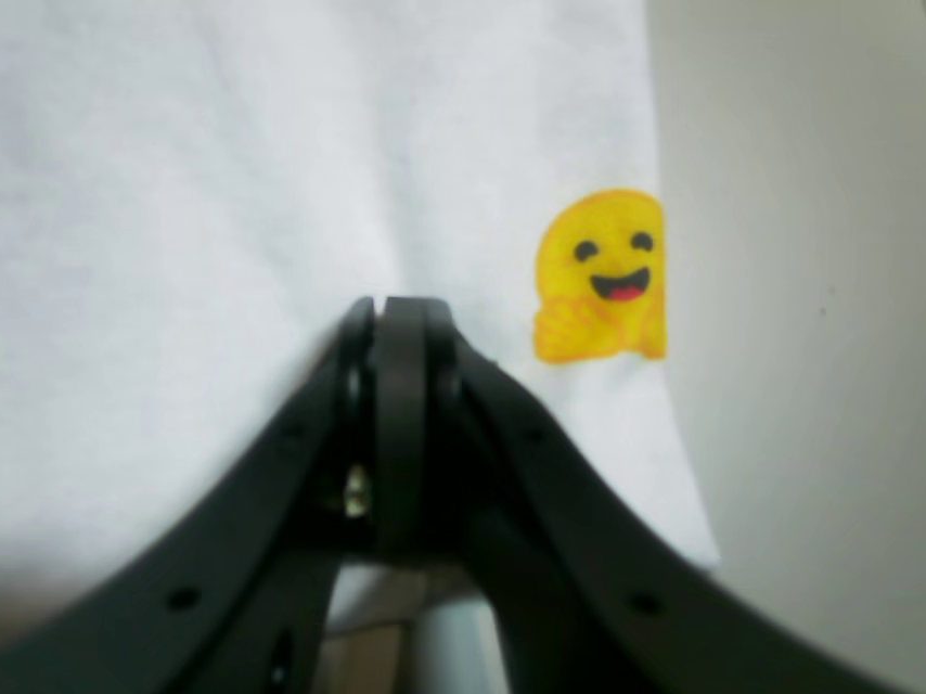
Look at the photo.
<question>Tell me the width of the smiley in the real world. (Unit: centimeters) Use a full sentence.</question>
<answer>The real width of the smiley is roughly 3.1 cm.</answer>
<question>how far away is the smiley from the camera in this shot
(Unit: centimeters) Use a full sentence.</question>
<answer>The smiley lies at roughly 13.5 cm from the camera.</answer>
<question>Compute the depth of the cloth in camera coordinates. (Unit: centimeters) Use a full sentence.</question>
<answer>The distance from the camera to the cloth comes out to 11.4 cm.</answer>
